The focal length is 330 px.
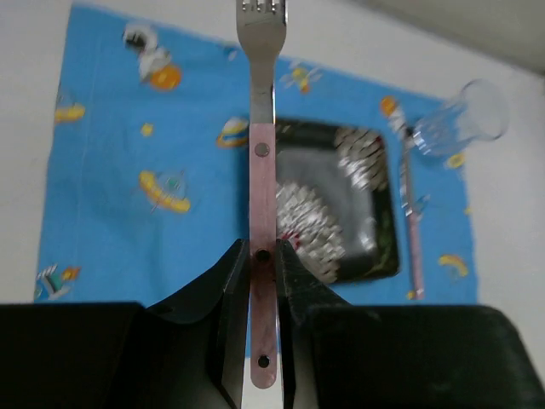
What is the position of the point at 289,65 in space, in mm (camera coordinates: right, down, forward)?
(20, -187, 430)

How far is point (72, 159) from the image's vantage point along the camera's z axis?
1.016 feet

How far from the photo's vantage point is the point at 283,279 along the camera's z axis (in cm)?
9.5

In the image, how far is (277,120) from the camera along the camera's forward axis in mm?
383

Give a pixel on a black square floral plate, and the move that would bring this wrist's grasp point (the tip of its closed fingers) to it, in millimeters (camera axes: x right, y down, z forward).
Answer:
(341, 196), offset (87, -32, 261)

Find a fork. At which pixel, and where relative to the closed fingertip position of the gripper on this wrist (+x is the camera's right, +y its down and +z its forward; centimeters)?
(262, 128), offset (0.1, -5.2, -0.3)

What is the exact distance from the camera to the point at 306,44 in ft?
1.48

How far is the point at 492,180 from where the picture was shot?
0.55m

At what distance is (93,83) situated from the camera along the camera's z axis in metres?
0.33

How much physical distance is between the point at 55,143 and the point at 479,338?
0.36 meters

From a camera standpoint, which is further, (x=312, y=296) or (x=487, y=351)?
(x=312, y=296)

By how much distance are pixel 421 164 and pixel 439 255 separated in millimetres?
133

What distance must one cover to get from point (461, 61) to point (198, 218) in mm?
548

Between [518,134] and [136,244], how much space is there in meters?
0.67

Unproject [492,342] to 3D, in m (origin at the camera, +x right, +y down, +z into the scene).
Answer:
(0.021, 0.013, 0.031)

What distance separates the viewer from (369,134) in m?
0.43

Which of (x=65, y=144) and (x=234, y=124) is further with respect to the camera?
(x=234, y=124)

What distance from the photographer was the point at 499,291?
0.50 m

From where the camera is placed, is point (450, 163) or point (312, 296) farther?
point (450, 163)
